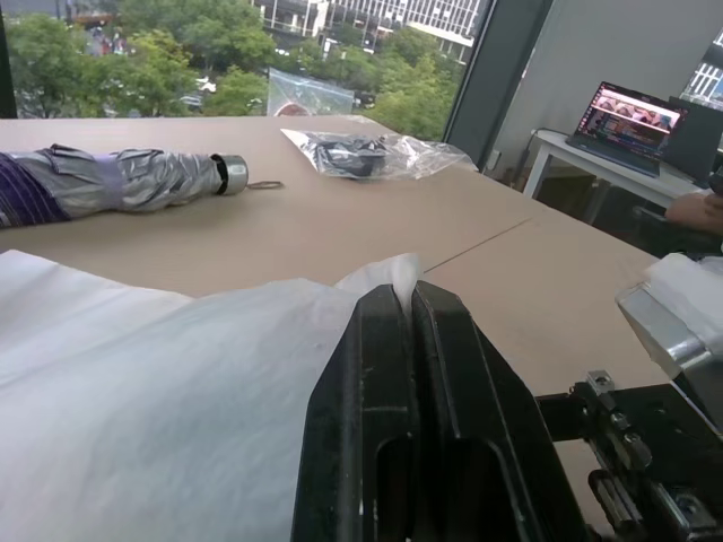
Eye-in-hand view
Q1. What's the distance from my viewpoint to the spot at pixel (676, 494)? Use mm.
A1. Roughly 121 millimeters from the viewpoint.

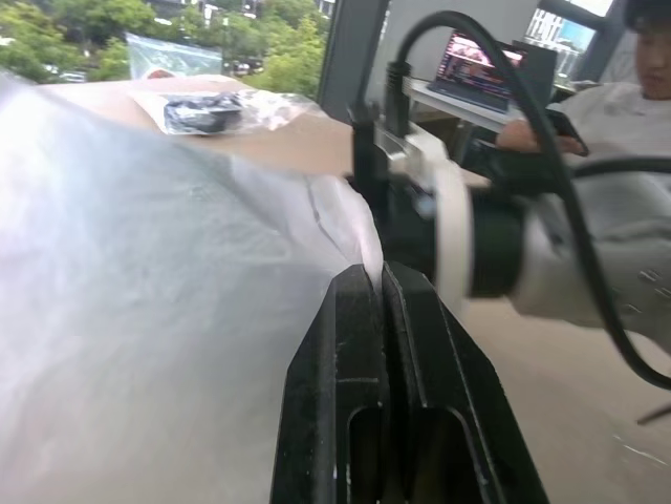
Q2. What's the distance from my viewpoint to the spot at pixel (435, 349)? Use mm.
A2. Roughly 64 millimeters from the viewpoint.

